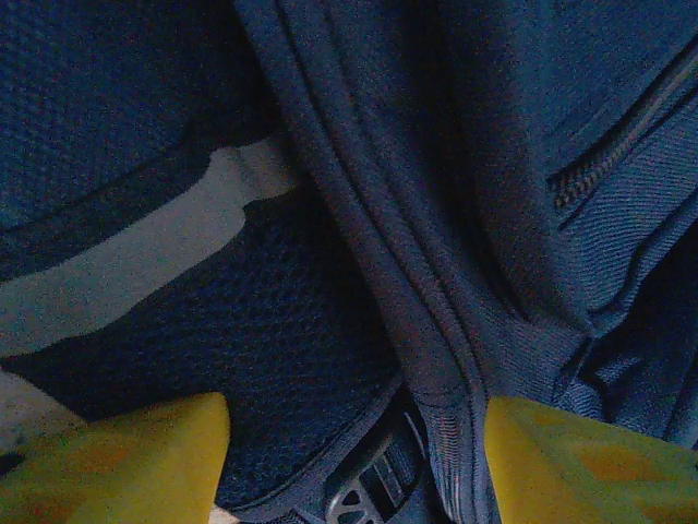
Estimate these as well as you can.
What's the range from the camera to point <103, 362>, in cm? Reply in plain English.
It's roughly 7.4 centimeters from the lens.

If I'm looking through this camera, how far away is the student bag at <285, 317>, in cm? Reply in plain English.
Estimated at 8.8 centimeters.

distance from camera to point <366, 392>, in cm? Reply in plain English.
Somewhere near 10.1 centimeters.

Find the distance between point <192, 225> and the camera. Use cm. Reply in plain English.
About 7.5 centimeters.

